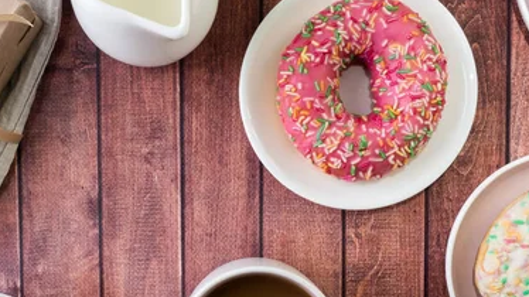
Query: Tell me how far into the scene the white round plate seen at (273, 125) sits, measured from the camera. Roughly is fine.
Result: 59 centimetres
